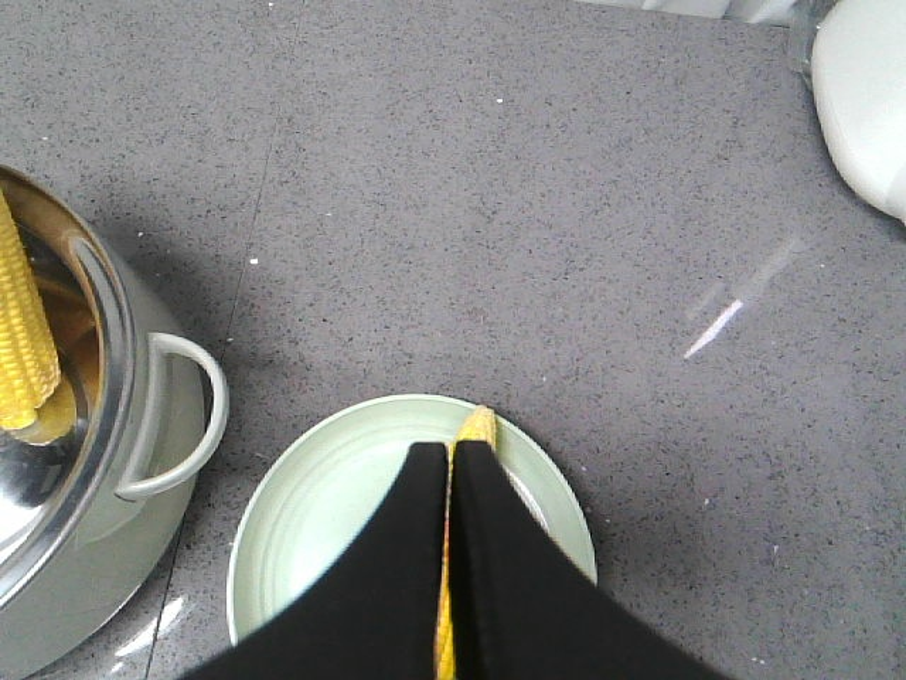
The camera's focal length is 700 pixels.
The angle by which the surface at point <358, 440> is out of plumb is 58°.
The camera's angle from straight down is 22°.
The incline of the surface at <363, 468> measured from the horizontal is 10°.
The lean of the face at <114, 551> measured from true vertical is 3°.
